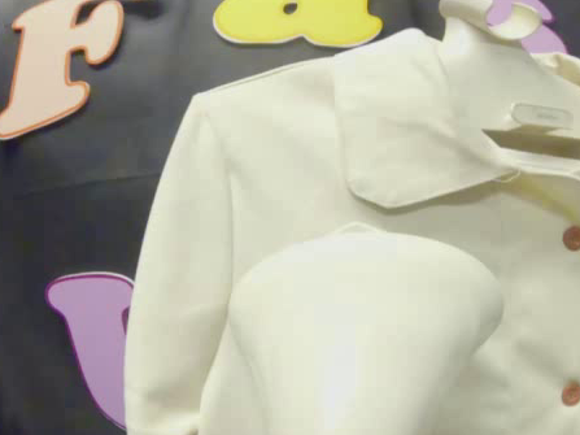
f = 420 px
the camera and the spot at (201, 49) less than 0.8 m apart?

yep

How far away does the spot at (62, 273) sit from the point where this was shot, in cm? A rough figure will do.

53

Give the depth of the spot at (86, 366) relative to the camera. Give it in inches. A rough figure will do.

21

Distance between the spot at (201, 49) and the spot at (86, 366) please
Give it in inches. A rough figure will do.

21

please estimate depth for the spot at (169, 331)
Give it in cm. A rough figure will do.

21

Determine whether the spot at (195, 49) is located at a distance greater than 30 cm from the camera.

yep

